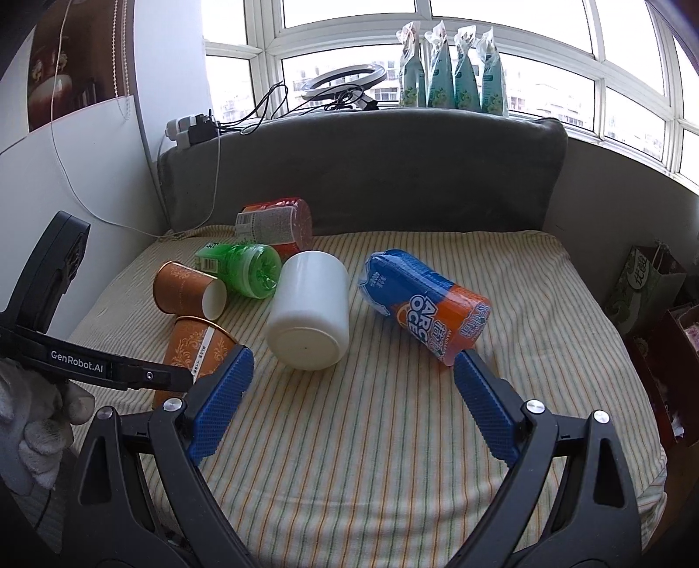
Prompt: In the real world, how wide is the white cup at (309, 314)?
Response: 6.6 cm

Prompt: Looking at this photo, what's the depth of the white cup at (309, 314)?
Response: 20.1 cm

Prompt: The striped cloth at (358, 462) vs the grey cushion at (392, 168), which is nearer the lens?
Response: the striped cloth

